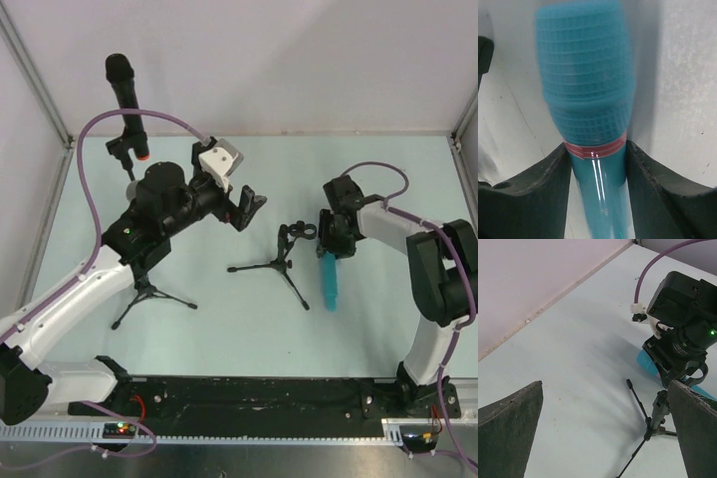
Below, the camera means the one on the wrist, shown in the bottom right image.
quick check: the small stand at [658, 410] left or right of the tool tip
Tell me briefly. Answer: Easy: right.
How far forward must the end effector still travel before its fingertips draw even with the small stand at [658, 410]? Roughly is fine. Tell me briefly. Answer: 54 millimeters in the pointing direction.
